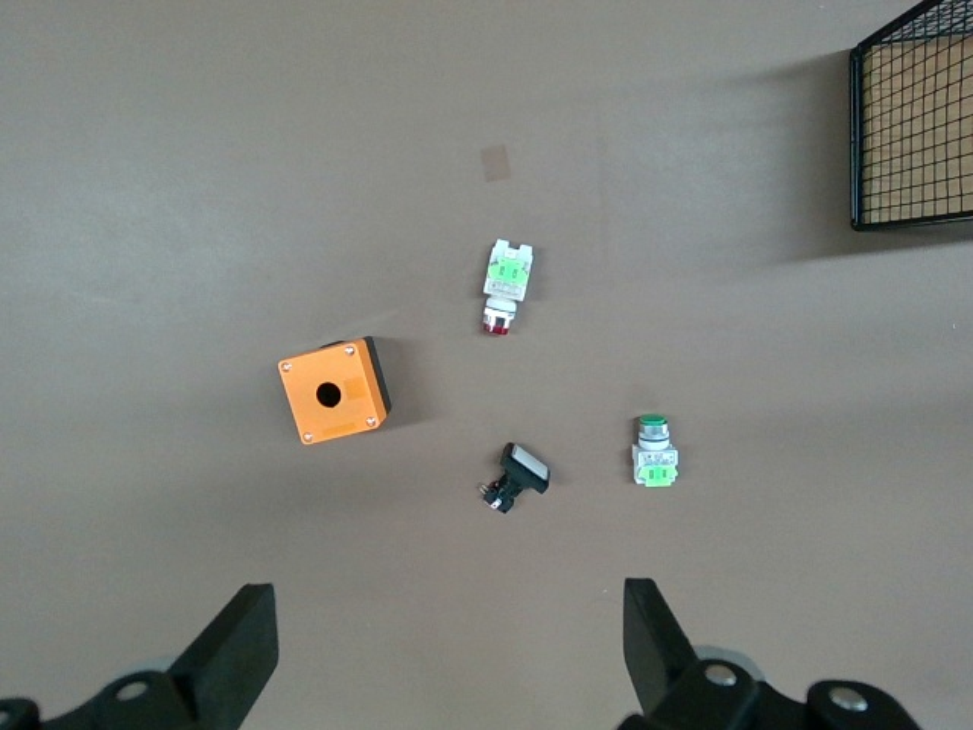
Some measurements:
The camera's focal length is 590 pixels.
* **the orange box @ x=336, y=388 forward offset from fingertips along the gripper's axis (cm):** 36
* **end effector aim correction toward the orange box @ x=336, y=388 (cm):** left 13 and up 2
